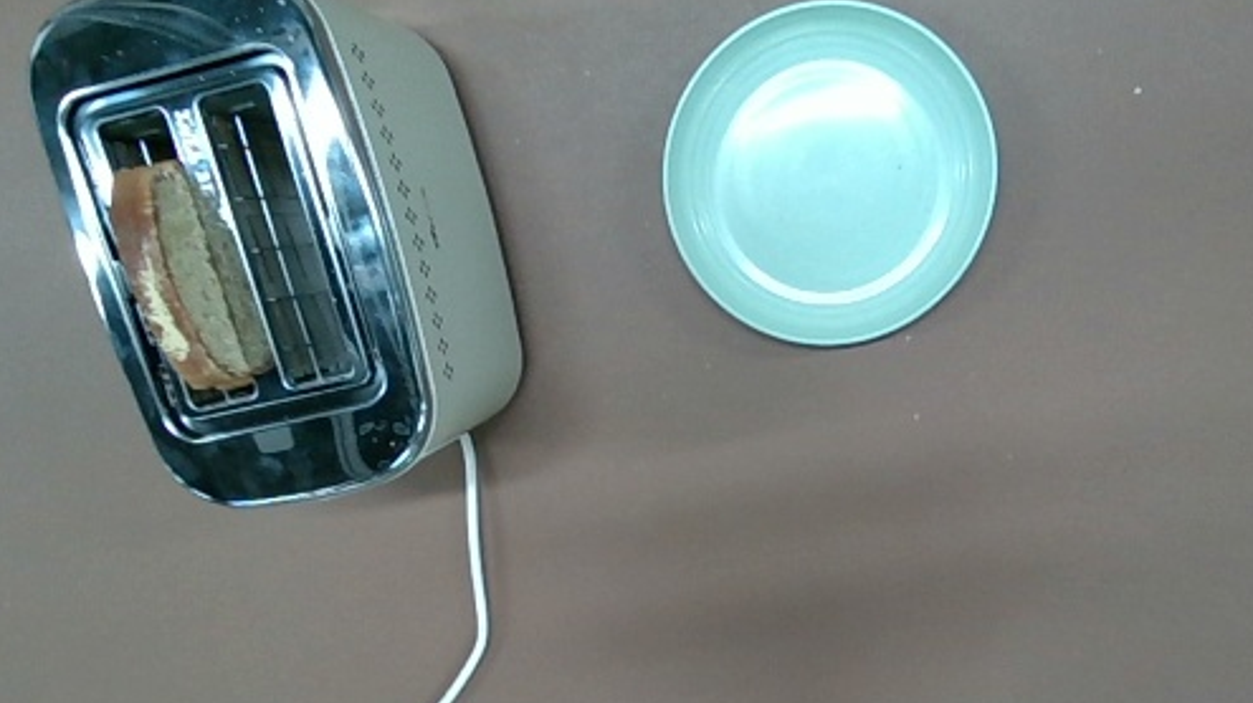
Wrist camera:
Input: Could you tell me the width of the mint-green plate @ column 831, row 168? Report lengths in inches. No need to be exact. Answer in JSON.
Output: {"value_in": 8}
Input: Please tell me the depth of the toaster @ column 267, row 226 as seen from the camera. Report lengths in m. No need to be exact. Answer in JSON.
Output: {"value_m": 0.47}
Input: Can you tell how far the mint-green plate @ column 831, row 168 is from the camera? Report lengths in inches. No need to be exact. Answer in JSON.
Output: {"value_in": 23}
